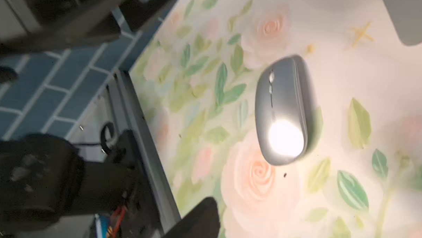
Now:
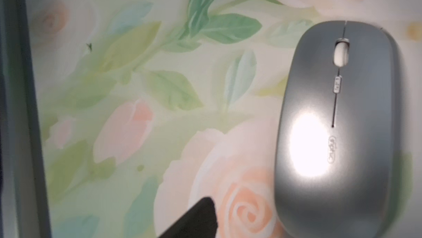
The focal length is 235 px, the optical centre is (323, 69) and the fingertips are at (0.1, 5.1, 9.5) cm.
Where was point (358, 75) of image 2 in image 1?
[281, 81]
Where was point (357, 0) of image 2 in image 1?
[283, 49]
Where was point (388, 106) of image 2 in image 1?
[295, 87]
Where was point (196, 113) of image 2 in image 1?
[228, 139]
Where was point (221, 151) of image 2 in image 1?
[242, 150]
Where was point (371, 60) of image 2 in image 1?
[286, 72]
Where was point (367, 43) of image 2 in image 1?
[283, 65]
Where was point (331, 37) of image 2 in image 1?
[268, 72]
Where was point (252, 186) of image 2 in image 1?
[258, 158]
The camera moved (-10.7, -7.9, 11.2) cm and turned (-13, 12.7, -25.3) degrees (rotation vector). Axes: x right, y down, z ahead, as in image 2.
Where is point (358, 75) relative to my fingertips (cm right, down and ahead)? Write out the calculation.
In image 1: (281, 81)
Lens distortion: small
With the camera's turn undone = (281, 81) rotated by (13, -12.7, 25.3) degrees = (235, -5)
Disparity in x = 235 - 358 = -123 px
Pixels from centre = 235 - 323 = -88 px
Depth = (focal length * move right - pixels from centre * move ahead) / disparity = (235 * (-10.7) - (-88) * 11.2) / (-123) = (-2514.5 - (-985.6)) / (-123) = -1528.9 / (-123) = 12.4 cm
Right of the camera = (x - centre x) * depth / focal length = (358 - 323) * 12.4 / 235 = 1.8 cm
Down from the camera = (y - centre y) * depth / focal length = (75 - 69) * 12.4 / 235 = 0.3 cm
Offset = (right, down, depth) - fingertips = (1.8, 0.3, 12.4) - (0.1, 5.1, 9.5) = (1.7, -4.8, 2.9) cm
Between the fingers? no
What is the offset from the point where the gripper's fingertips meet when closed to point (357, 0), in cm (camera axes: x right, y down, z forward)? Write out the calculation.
In image 1: (283, 49)
Lens distortion: small
With the camera's turn undone = (283, 49) rotated by (13, -12.7, 25.3) degrees = (251, -38)
Disparity in x = 251 - 357 = -106 px
Pixels from centre = 251 - 323 = -72 px
Depth = (focal length * move right - pixels from centre * move ahead) / disparity = (235 * (-10.7) - (-72) * 11.2) / (-106) = (-2514.5 - (-806.4)) / (-106) = -1708.1 / (-106) = 16.1 cm
Right of the camera ≈ 2.3 cm
Down from the camera ≈ -4.3 cm
Offset = (right, down, depth) - fingertips = (2.3, -4.3, 16.1) - (0.1, 5.1, 9.5) = (2.2, -9.4, 6.6) cm
Between the fingers? no
